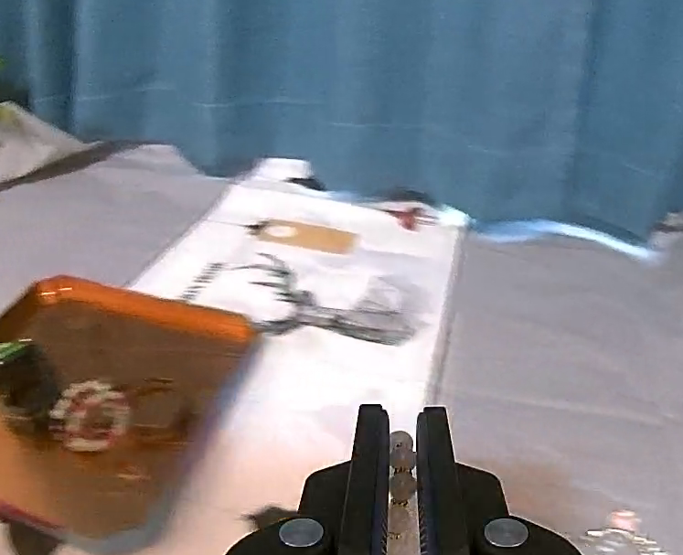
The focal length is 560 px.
range to the spot at pixel (100, 94) ... 0.791m
the spot at pixel (384, 58) depth estimate ... 0.641m
the spot at pixel (40, 88) depth value ... 0.782m
camera range to the spot at pixel (71, 4) ... 0.748m
the spot at pixel (446, 110) depth value ... 0.655m
the spot at pixel (627, 286) camera depth ... 0.602m
the spot at pixel (549, 315) range from camera ... 0.543m
